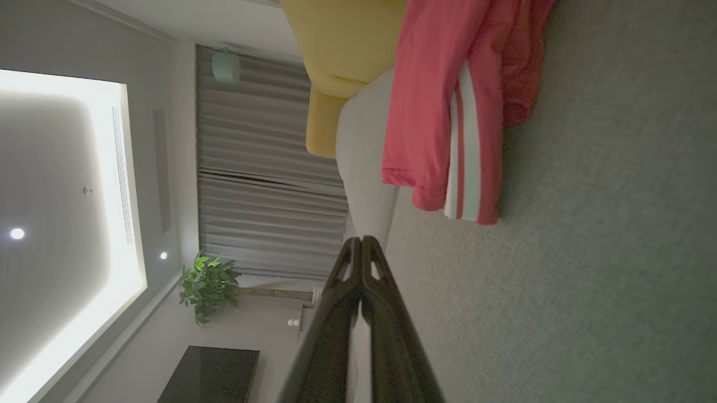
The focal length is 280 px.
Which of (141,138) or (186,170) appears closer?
(141,138)

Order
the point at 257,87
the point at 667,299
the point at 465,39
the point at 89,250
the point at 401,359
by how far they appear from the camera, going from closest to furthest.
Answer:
the point at 401,359 → the point at 667,299 → the point at 465,39 → the point at 89,250 → the point at 257,87

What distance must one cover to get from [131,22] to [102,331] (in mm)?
2764

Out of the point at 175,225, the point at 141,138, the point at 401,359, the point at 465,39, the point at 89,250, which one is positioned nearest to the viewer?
the point at 401,359

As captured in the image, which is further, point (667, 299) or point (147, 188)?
point (147, 188)

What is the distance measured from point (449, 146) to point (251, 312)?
3.776 metres

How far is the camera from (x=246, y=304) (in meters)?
3.575

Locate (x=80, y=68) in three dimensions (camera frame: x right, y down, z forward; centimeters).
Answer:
(-209.3, -117.7, 195.4)

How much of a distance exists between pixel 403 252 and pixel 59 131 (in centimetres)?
273.8

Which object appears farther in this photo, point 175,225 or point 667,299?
point 175,225

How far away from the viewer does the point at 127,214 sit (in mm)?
2667

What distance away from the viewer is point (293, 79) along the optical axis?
10.765 ft

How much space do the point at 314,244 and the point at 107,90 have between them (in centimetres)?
277.9

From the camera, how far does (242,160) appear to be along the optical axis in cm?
358.0

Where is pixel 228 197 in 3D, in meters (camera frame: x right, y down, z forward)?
(-1.777, -0.356, 3.742)

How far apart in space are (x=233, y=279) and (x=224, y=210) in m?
1.023

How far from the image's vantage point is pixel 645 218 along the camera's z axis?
10.3 centimetres

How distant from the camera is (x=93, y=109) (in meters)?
2.097

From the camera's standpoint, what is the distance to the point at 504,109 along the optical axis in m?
0.167

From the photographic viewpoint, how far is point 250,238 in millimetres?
3997

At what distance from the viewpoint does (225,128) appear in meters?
3.406

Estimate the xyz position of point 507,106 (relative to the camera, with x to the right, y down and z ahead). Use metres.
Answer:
(0.090, -0.071, 0.165)

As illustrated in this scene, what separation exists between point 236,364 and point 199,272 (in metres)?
1.222
